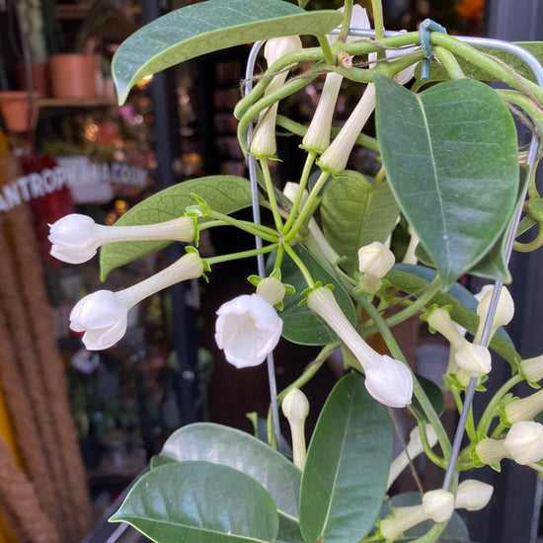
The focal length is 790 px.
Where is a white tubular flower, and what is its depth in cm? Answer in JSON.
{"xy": [331, 93], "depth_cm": 30.8}
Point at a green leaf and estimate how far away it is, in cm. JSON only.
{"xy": [450, 167], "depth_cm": 23.3}
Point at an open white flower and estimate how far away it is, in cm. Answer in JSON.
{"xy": [93, 235], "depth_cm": 28.9}
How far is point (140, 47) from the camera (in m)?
0.247
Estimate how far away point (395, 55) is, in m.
0.275
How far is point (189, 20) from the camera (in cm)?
25.6
